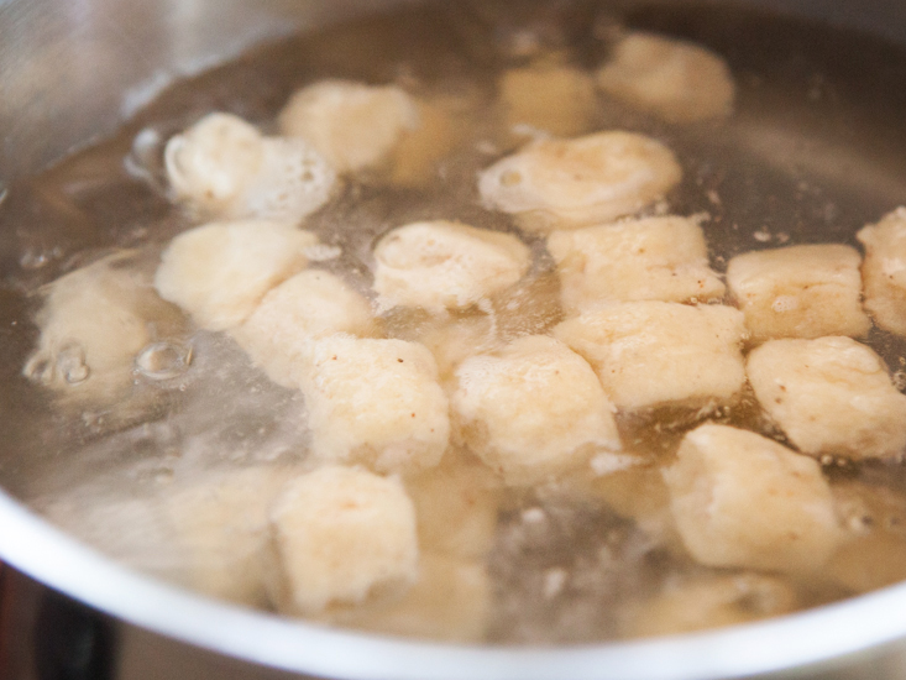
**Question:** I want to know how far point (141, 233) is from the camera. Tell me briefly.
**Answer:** Its depth is about 21.4 centimetres.

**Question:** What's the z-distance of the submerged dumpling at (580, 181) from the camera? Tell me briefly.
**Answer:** The camera is 21.4 centimetres from the submerged dumpling at (580, 181).

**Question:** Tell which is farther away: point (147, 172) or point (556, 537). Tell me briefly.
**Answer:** Point (147, 172) is the farther one.

